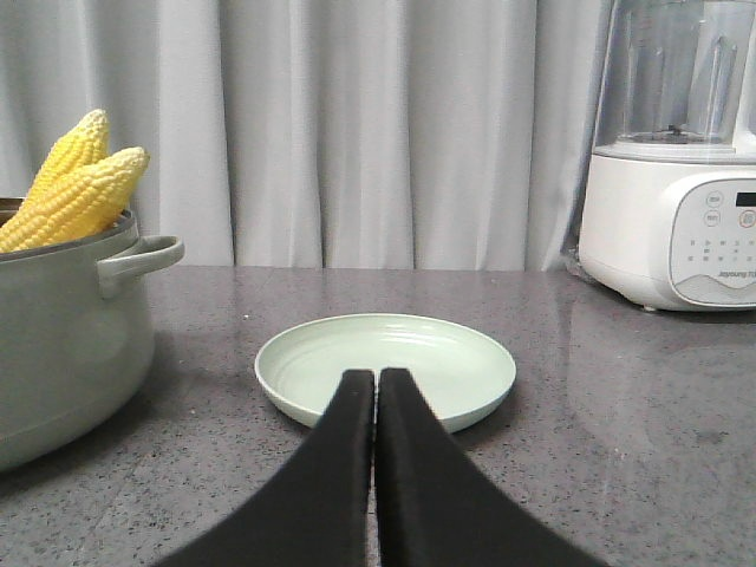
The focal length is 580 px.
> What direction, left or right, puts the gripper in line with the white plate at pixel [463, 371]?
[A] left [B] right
B
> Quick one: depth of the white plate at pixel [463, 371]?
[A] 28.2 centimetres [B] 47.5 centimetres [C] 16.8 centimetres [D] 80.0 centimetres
B
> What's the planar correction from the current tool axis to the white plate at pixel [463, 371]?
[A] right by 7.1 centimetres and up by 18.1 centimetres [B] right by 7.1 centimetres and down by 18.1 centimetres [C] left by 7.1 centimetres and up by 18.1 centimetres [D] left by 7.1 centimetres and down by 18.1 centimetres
B
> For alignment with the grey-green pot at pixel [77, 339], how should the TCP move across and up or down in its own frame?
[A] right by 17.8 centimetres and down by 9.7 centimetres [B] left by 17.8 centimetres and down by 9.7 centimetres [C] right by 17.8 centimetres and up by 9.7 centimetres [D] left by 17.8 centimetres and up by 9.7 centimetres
B
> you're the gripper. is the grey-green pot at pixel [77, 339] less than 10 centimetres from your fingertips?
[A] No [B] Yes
A
